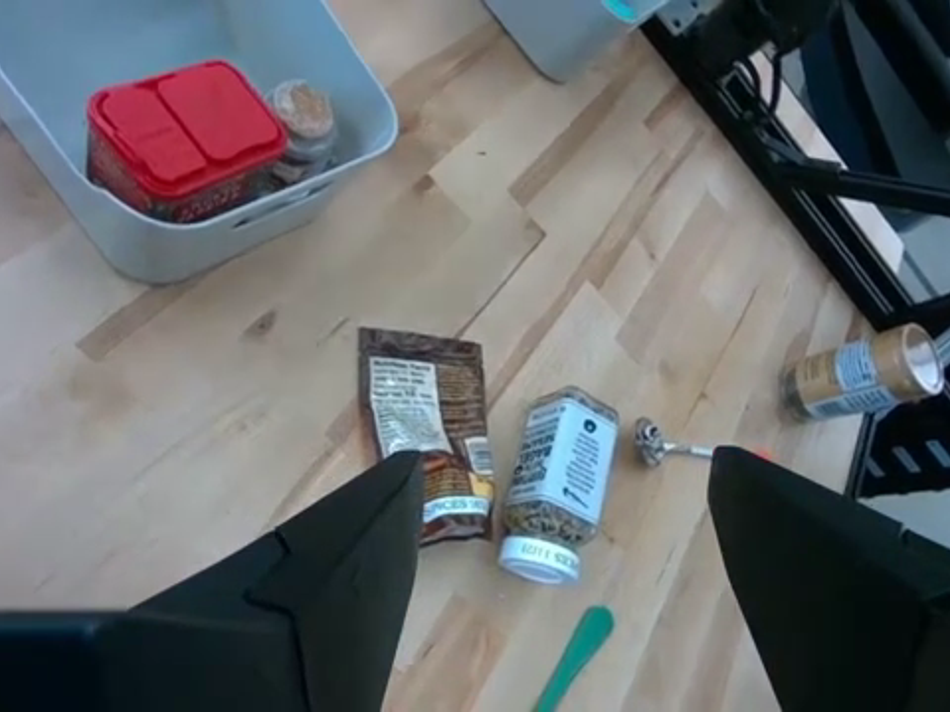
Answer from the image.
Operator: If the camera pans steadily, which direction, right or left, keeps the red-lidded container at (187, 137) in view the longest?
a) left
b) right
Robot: a) left
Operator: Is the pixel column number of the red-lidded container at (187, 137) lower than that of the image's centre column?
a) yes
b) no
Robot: a) yes
